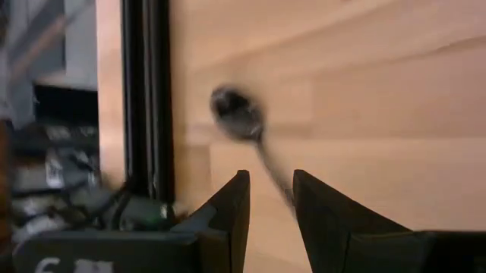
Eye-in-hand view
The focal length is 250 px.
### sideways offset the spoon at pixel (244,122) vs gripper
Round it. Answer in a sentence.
The side offset from the fingertips to the spoon at pixel (244,122) works out to 1 cm to the left.

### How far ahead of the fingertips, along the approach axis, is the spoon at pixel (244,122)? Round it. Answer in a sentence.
Along the gripper's pointing direction, the spoon at pixel (244,122) lies ahead of the fingertips by 13 cm.

